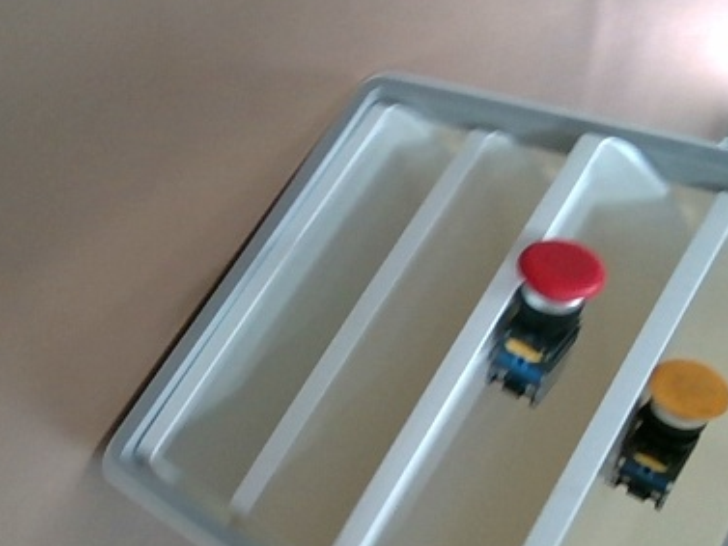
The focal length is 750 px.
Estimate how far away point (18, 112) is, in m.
0.293
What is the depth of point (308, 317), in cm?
41.8
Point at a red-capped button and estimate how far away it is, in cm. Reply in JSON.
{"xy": [562, 271], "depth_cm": 33.0}
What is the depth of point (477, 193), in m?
0.405
